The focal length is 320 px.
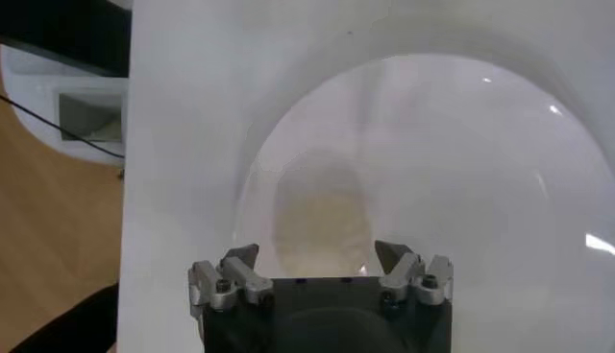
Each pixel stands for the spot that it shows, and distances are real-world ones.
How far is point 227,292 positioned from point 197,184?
0.163 meters

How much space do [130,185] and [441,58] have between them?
0.293 meters

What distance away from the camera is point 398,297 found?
14.8 centimetres

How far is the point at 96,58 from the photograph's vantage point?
0.723m

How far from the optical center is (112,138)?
0.876 meters

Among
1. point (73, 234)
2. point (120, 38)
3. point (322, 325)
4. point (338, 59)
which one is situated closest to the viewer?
point (322, 325)

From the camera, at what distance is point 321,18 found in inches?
11.34

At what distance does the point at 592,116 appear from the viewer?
0.909 ft

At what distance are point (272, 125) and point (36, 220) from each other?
122.0cm

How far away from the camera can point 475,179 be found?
0.274 meters

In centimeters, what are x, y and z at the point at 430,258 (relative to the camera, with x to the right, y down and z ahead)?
(10.5, 6.6, 27.4)

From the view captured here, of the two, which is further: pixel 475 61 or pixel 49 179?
pixel 49 179

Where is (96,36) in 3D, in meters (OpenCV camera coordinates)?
(-0.485, -0.331, 0.712)

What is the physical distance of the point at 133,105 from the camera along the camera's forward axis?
291 millimetres

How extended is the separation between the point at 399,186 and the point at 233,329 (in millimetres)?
192

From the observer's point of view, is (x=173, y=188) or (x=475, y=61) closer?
(x=475, y=61)

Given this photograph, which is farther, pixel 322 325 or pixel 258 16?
pixel 258 16

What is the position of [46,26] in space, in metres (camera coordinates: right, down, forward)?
(-0.526, -0.312, 0.627)

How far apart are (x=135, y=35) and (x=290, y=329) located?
301mm

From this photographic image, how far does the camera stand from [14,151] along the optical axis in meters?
1.081

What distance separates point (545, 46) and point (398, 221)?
0.674 ft

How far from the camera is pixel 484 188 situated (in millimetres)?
274

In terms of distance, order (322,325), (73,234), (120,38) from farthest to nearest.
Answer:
(73,234) → (120,38) → (322,325)
